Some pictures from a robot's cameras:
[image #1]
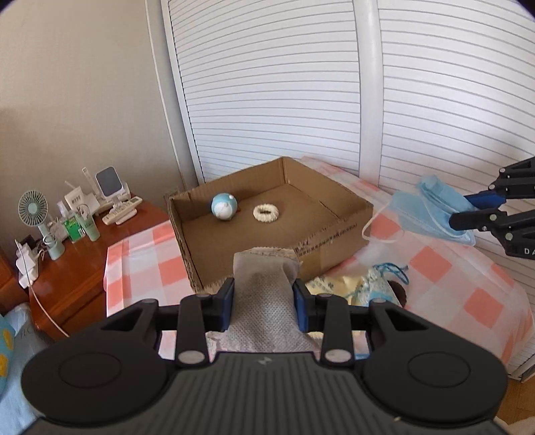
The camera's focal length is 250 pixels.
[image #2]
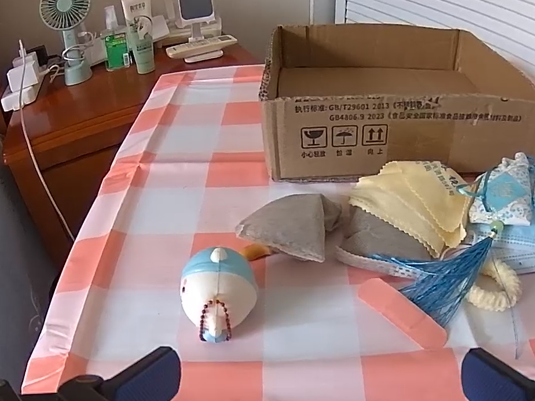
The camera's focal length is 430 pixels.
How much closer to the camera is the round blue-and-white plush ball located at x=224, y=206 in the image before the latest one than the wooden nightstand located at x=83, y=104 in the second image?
19.1 centimeters
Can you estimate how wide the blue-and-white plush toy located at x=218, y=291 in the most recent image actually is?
4.2 centimeters
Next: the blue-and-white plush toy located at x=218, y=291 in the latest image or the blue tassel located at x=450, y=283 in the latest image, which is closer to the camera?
the blue-and-white plush toy
